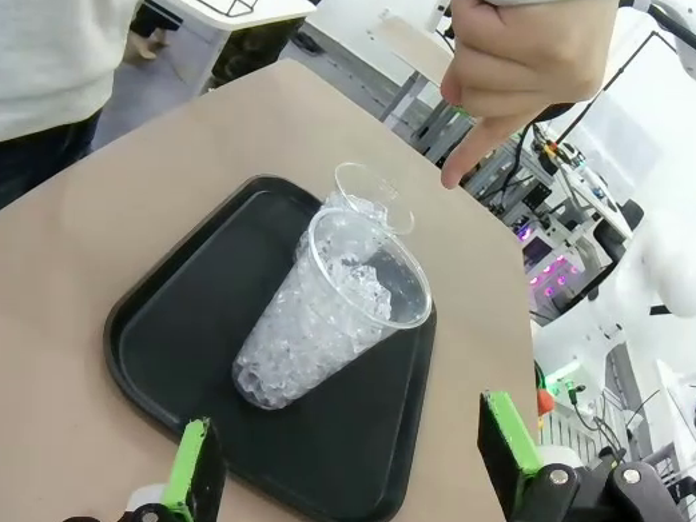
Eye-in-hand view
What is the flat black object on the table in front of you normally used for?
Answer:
carrying food and drinks
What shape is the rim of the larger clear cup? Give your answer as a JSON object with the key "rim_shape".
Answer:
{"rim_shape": "round"}
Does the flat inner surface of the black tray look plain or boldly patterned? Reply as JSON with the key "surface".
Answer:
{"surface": "plain"}
How far off is the cups seen at 334,313 from whoever took this picture in metres? No need to be exact.
Answer:
0.3 metres.
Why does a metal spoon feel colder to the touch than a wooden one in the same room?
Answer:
Metal conducts heat away from your hand faster than wood does.
